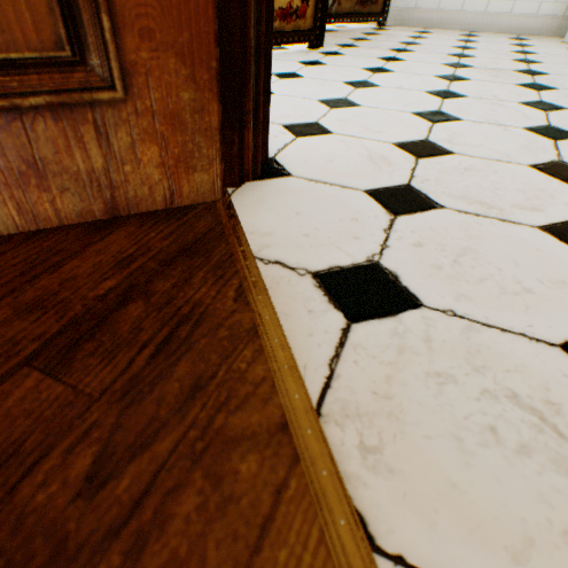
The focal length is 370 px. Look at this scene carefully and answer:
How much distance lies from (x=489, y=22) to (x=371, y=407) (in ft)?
15.4

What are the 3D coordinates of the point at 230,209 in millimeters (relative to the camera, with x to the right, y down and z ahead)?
(-135, -178, 898)

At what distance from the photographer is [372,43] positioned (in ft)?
10.6

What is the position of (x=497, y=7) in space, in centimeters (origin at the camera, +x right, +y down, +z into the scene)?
(199, -259, 383)

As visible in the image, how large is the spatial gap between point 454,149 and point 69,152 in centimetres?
117

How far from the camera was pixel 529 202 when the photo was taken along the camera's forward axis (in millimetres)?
1029

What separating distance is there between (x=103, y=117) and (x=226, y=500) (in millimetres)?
725

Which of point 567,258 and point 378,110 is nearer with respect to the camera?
point 567,258

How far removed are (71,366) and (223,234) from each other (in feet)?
1.38

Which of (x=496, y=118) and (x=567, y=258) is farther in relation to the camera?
(x=496, y=118)

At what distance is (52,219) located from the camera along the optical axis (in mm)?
787

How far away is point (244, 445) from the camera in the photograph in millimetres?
442

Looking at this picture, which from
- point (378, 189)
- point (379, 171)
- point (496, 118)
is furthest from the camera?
point (496, 118)

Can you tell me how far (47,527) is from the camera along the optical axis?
35 cm

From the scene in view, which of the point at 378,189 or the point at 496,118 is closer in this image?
the point at 378,189

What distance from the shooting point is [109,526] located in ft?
1.18

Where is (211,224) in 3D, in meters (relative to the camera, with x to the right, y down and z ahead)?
(-0.17, -0.14, 0.85)

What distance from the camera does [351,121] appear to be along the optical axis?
1.52 meters

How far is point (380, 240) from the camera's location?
84 centimetres

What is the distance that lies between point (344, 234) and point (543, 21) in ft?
14.2

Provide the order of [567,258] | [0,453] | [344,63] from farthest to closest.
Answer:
1. [344,63]
2. [567,258]
3. [0,453]

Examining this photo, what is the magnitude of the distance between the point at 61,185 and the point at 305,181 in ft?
2.01

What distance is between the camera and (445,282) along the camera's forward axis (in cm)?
73
